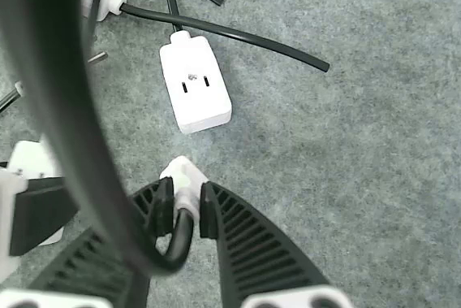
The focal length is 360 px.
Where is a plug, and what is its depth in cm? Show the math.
Location: (198, 93)
Edges: (180, 31), (208, 127)
Apparent size = sqrt((208 - 180)^2 + (127 - 31)^2) = 100 px
Real size ≈ 5.7 cm
Distance from the camera = focal length * real size / apparent size = 360 * 5.7 / 100 = 20.5 cm
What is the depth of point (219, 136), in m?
0.210
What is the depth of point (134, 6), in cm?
22.3
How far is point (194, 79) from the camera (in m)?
0.195
